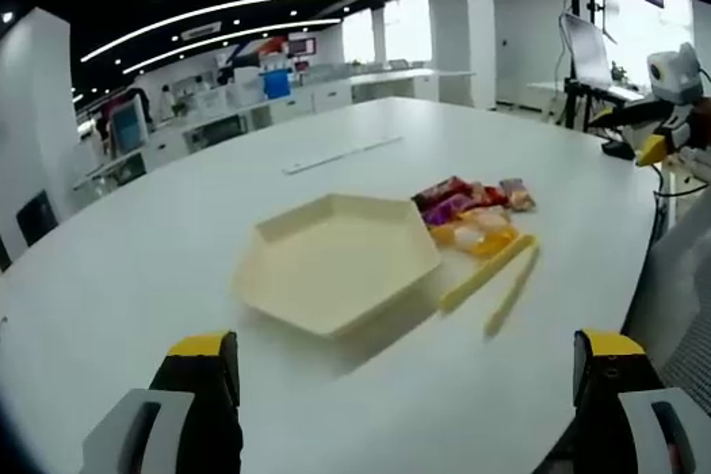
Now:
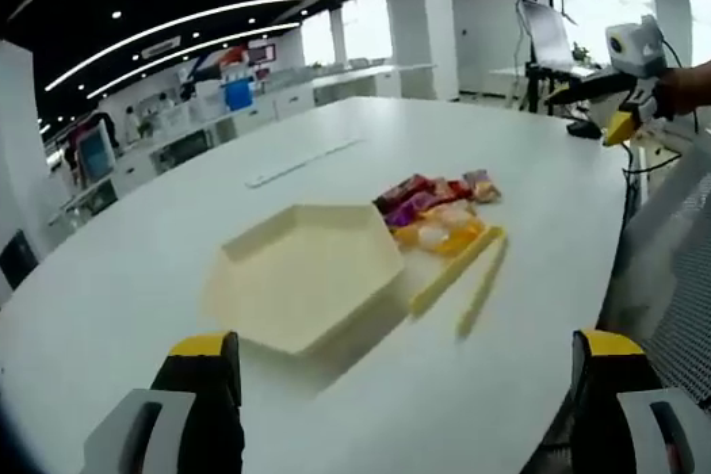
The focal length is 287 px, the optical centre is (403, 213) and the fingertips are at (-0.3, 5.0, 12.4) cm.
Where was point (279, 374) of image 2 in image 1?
[304, 354]
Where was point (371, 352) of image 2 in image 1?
[397, 343]
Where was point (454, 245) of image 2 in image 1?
[488, 248]
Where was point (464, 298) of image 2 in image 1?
[494, 300]
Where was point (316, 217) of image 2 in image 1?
[353, 207]
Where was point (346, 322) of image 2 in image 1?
[376, 311]
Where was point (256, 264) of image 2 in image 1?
[290, 247]
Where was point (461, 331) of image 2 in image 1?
[488, 330]
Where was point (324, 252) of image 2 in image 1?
[359, 242]
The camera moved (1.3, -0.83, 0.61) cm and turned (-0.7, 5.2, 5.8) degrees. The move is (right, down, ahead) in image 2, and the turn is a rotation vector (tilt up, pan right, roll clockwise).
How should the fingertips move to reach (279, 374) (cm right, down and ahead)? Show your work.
In image 1: (304, 354)
Lens distortion: too large to triangulate
Depth by eye ≈ 19.0 cm
Right of the camera ≈ -10.0 cm
Down from the camera ≈ 13.1 cm
Offset = (right, down, depth) - fingertips = (-10.0, 13.1, 19.0) - (-0.3, 5.0, 12.4) = (-9.7, 8.1, 6.6) cm
Between the fingers? no
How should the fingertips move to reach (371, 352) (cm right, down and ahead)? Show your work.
In image 1: (397, 343)
Lens distortion: too large to triangulate
Depth by eye ≈ 20.7 cm
Right of the camera ≈ -2.5 cm
Down from the camera ≈ 11.0 cm
Offset = (right, down, depth) - fingertips = (-2.5, 11.0, 20.7) - (-0.3, 5.0, 12.4) = (-2.2, 6.0, 8.3) cm
Between the fingers? no
